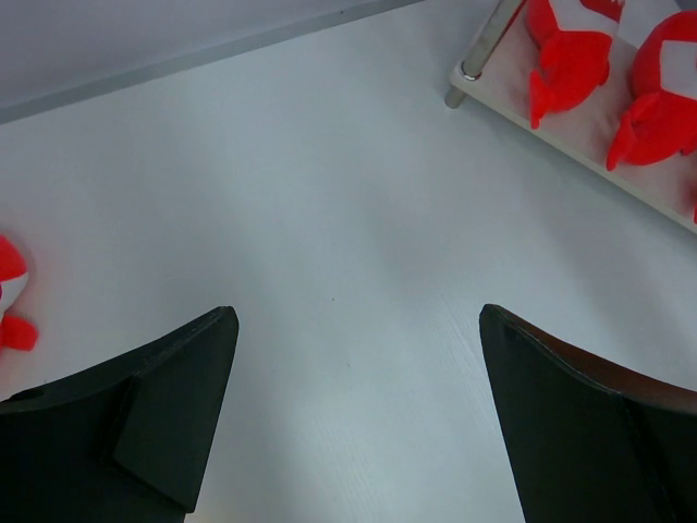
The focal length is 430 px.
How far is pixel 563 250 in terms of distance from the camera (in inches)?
22.22

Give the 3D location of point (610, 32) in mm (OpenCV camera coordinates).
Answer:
(299, -268, 490)

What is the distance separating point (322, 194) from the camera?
0.536 meters

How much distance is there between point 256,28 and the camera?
22.68 inches

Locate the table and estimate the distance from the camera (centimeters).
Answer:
(359, 316), 50.6 centimeters

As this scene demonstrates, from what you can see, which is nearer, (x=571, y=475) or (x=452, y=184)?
(x=571, y=475)

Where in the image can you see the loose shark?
(9,294)

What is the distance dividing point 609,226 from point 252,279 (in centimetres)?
48.5

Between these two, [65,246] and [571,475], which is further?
[65,246]

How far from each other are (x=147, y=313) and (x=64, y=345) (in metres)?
0.090

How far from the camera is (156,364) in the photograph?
93mm

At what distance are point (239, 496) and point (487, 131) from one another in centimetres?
54.8

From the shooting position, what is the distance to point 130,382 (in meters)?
0.083

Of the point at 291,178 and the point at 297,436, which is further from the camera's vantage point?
the point at 291,178

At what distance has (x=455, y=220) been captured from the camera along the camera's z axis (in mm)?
552

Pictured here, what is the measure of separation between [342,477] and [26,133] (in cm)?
54.3

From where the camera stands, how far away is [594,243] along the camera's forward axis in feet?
1.881

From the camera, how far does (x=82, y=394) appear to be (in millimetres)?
73

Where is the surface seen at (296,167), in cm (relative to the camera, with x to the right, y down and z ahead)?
(-7.3, -12.0, 54.0)
